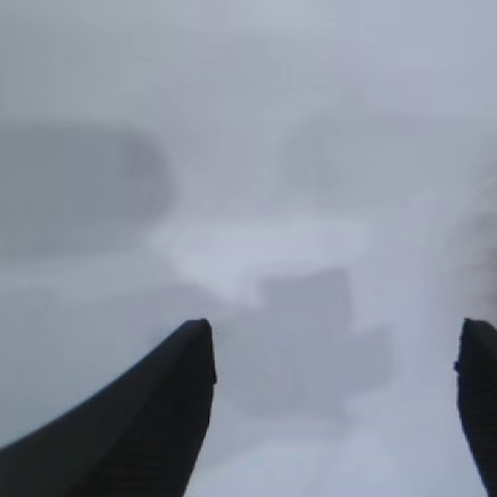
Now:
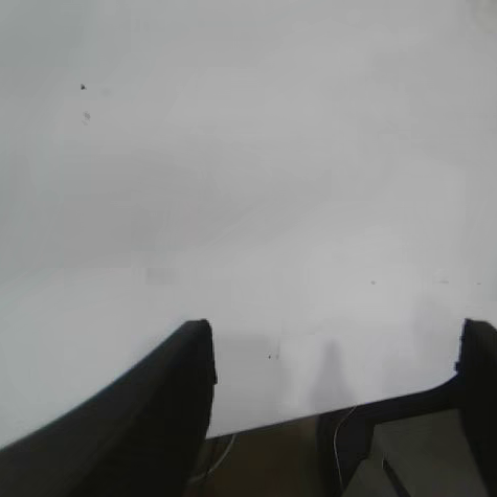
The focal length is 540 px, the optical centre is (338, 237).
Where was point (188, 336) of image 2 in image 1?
on the gripper
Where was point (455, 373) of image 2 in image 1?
on the gripper
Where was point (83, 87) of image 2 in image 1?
out of view
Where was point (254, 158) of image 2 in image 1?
out of view
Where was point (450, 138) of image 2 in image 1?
out of view
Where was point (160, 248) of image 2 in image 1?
out of view
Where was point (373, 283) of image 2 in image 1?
out of view
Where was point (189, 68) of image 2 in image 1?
out of view
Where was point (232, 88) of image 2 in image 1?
out of view
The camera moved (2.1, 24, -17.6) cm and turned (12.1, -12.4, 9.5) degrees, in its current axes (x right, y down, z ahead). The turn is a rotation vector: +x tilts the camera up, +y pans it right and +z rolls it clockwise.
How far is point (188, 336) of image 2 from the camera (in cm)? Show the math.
Match in image 1: it moves with the camera, so can't triangulate
Depth by eye ≈ 10.9 cm
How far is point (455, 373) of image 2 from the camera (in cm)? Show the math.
Match in image 1: it moves with the camera, so can't triangulate
Depth by eye ≈ 30.2 cm
